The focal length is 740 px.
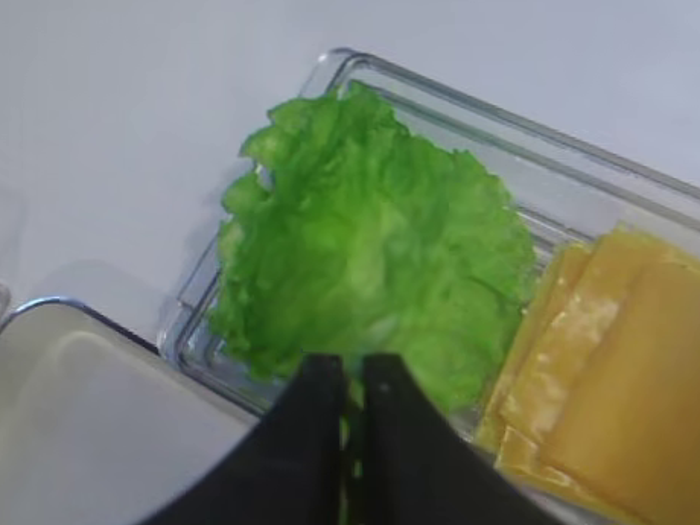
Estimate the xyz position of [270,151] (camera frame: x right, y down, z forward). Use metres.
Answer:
(-0.026, -0.036, 0.242)

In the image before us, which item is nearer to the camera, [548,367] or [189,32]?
[548,367]

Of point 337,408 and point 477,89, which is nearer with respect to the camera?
point 337,408

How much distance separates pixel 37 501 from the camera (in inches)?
12.66

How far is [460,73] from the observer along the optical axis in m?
0.334

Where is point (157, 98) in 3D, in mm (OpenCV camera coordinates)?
(-93, -79, 360)

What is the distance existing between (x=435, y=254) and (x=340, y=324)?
0.045 metres

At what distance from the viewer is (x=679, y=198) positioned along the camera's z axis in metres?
0.299

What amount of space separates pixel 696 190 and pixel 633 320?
0.075m

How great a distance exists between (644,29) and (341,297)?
181 mm

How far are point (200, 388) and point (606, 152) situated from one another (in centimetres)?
19.9

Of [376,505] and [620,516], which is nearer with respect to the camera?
[376,505]

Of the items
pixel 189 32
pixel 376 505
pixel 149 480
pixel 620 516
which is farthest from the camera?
pixel 189 32

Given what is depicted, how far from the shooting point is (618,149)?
312 millimetres

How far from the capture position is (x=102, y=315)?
33.0 centimetres

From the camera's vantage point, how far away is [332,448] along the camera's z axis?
3.78 inches

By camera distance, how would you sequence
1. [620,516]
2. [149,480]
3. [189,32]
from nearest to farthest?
[620,516]
[149,480]
[189,32]

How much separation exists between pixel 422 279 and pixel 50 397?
177 millimetres

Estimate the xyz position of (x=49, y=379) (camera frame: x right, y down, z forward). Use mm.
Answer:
(-134, 52, 335)

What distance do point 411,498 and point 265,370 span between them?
19.5cm

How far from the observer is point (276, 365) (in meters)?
0.267

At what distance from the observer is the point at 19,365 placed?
329 millimetres

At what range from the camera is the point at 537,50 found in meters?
0.330
